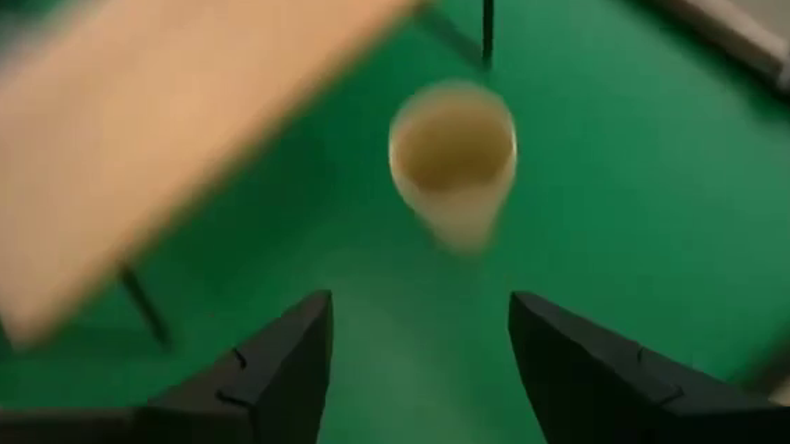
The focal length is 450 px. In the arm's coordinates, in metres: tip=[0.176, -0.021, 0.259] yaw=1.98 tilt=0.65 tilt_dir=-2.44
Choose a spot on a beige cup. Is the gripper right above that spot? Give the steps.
Beige cup: at (452, 134)
Spot straight below the gripper: (476, 342)
Offset right in the image ≈ -0.007 m
Offset up in the image ≈ 0.144 m
Image right, in the arm's axes = (cos(yaw), sin(yaw)) = (cos(1.98), sin(1.98)) = (-0.398, 0.917)
Image up, in the arm's axes = (-sin(yaw), cos(yaw)) = (-0.917, -0.398)
Move = offset right · image right + offset up · image up = -0.007 · (-0.398, 0.917) + 0.144 · (-0.917, -0.398) = (-0.129, -0.064) m
New position = tip + move = (0.176, -0.021) + (-0.129, -0.064) = (0.047, -0.085) m
Length of the move = √((-0.129)² + (-0.064)²) = 0.144 m
Lined up (within 0.02 m)? 0.144 ≥ 0.02, so no
